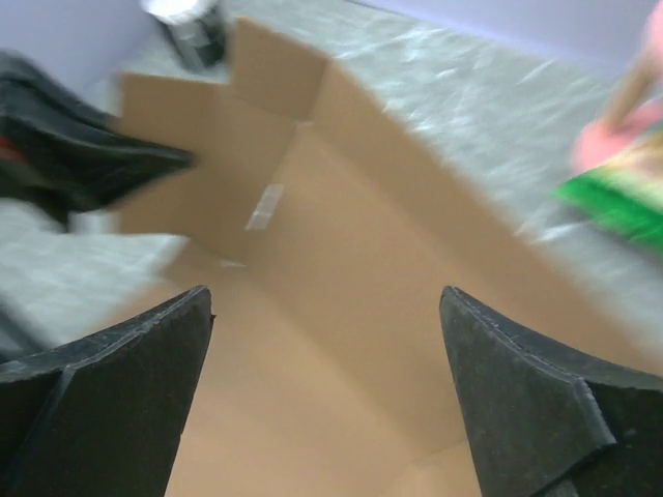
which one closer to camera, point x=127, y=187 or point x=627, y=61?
Point x=127, y=187.
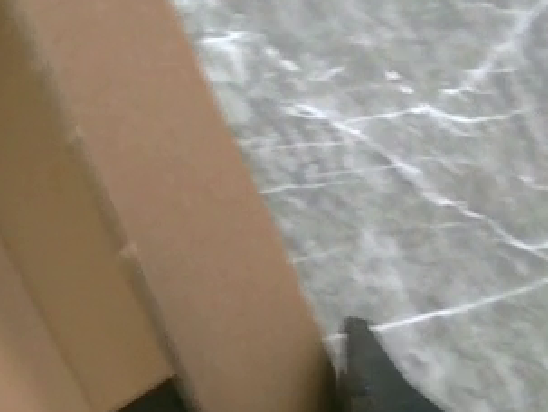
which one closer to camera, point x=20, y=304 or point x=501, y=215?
Point x=20, y=304.
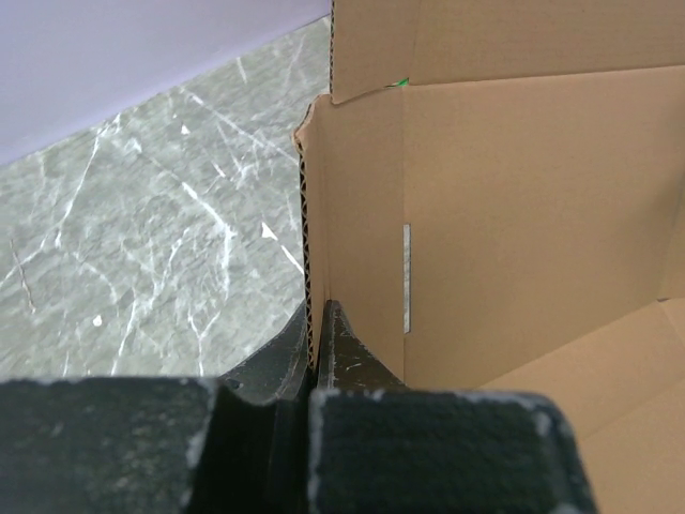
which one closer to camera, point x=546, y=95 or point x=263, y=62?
Point x=546, y=95.
